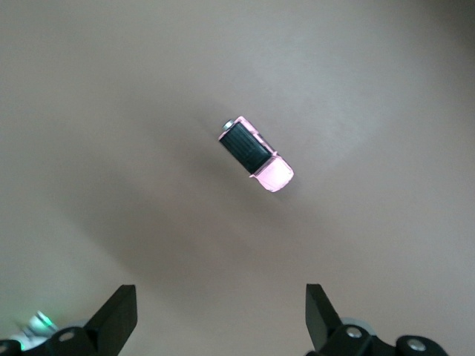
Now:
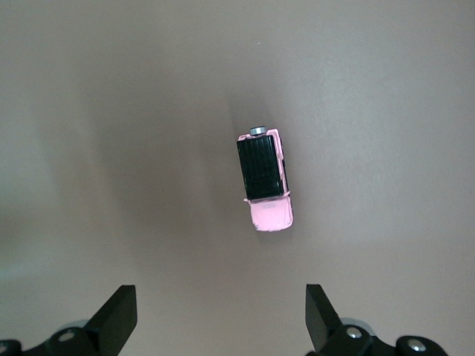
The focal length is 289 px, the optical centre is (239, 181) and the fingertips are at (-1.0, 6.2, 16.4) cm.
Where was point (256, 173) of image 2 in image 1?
[245, 152]
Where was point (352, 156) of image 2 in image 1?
[303, 100]
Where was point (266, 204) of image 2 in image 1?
[266, 170]
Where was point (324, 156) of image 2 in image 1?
[284, 113]
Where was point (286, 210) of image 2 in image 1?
[282, 165]
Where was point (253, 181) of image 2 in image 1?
[247, 159]
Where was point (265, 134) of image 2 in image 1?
[234, 124]
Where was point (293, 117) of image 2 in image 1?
[246, 101]
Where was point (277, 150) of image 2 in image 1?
[249, 129]
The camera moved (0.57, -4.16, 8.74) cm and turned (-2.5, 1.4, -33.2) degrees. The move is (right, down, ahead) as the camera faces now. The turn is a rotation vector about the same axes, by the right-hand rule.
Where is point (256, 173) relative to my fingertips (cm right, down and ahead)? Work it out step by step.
Match in image 1: (245, 152)
Lens distortion: small
Without the rotation = (245, 152) rotated by (2.5, -1.4, 33.2) degrees = (257, 146)
Parallax in y = 146 − 173 = -27 px
Pixels from centre = 146 − 181 = -35 px
Depth = (focal length × move down − pixels from centre × move ahead) / parallax = (289 × (-4.16) − (-35) × 8.74) / (-27) = (-1202.24 − (-305.9)) / (-27) = -896.34 / (-27) = 33.2 cm
Right of the camera = (x − centre x) × depth / focal length = (256 − 239) × 33.2 / 289 = 2.0 cm
Down from the camera = (y − centre y) × depth / focal length = (173 − 181) × 33.2 / 289 = -0.9 cm
From the fingertips = (right, down, depth) − fingertips = (2.0, -0.9, 33.2) − (-1.0, 6.2, 16.4) = (3.0, -7.1, 16.8) cm
Between the fingers? no
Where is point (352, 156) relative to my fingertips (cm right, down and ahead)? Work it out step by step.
Match in image 1: (303, 100)
Lens distortion: small
Without the rotation = (303, 100) rotated by (2.5, -1.4, 33.2) degrees = (334, 134)
Parallax in y = 134 − 156 = -22 px
Pixels from centre = 134 − 181 = -47 px
Depth = (focal length × move down − pixels from centre × move ahead) / parallax = (289 × (-4.16) − (-47) × 8.74) / (-22) = (-1202.24 − (-410.78)) / (-22) = -791.46 / (-22) = 36.0 cm
Right of the camera ≈ 14.2 cm
Down from the camera ≈ -3.1 cm
From the fingertips = (right, down, depth) − fingertips = (14.2, -3.1, 36.0) − (-1.0, 6.2, 16.4) = (15.2, -9.3, 19.6) cm
Between the fingers? no
